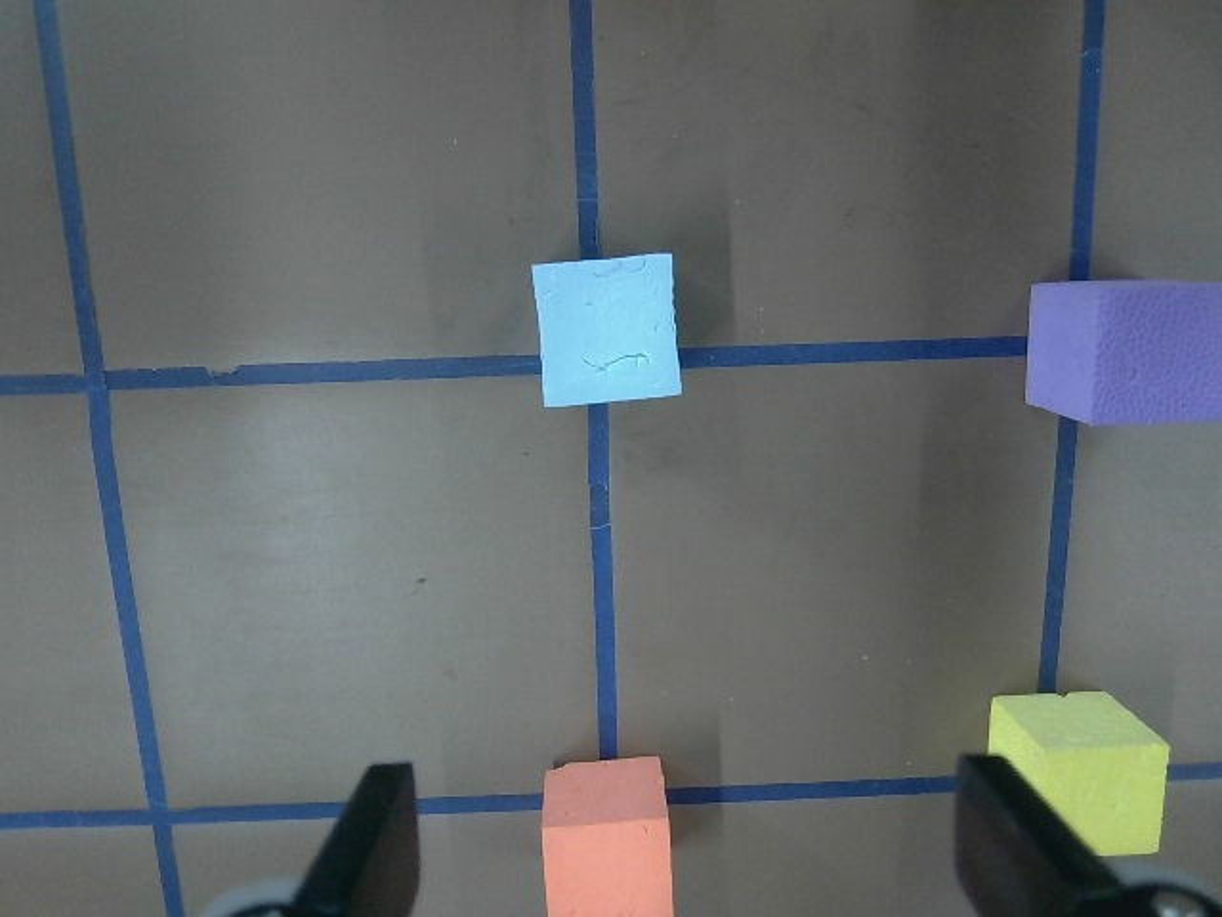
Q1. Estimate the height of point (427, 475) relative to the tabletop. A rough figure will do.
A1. 0 inches

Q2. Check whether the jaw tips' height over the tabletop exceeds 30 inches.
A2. no

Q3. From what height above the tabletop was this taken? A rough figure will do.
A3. 17 inches

